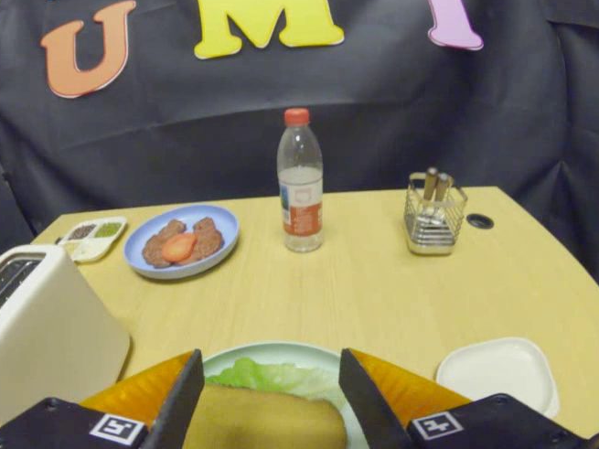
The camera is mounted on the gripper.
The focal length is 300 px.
Point to a wooden table. (374, 295)
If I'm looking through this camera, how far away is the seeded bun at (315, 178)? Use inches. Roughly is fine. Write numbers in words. no seeded bun visible
